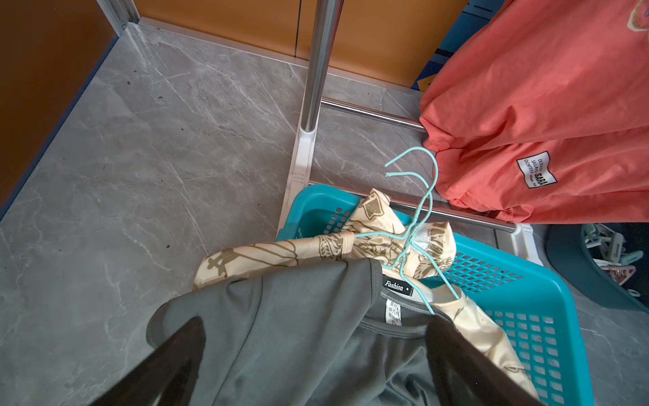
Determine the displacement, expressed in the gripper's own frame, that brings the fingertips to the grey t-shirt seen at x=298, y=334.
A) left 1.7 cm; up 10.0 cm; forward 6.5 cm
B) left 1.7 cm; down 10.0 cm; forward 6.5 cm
B
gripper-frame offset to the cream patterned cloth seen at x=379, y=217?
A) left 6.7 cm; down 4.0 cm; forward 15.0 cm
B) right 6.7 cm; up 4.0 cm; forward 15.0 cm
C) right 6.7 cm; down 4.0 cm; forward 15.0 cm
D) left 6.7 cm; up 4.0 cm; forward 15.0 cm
C
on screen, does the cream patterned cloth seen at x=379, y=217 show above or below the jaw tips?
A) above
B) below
A
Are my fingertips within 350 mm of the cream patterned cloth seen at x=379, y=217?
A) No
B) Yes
B
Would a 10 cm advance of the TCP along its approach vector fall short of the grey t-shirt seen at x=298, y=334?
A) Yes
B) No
B
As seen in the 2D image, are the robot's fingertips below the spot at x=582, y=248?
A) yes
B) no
A
